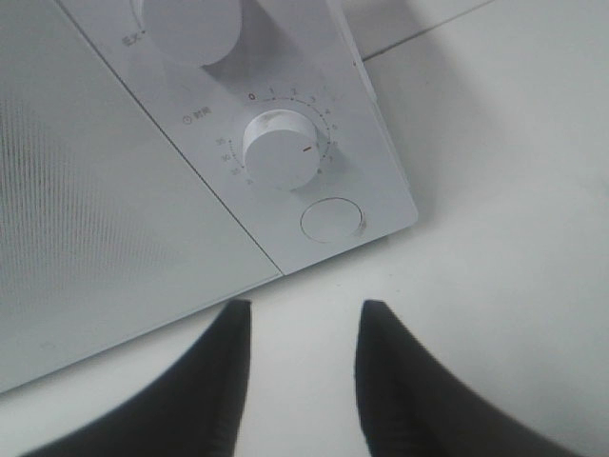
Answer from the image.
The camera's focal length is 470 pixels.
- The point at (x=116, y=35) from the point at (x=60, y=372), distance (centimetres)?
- about 28.4 cm
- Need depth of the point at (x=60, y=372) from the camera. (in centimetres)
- about 36.8 cm
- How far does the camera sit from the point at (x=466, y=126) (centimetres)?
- about 33.7 cm
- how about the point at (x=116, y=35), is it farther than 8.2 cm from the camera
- yep
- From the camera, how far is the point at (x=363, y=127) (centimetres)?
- about 22.8 cm
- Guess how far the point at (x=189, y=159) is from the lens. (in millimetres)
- about 233 mm
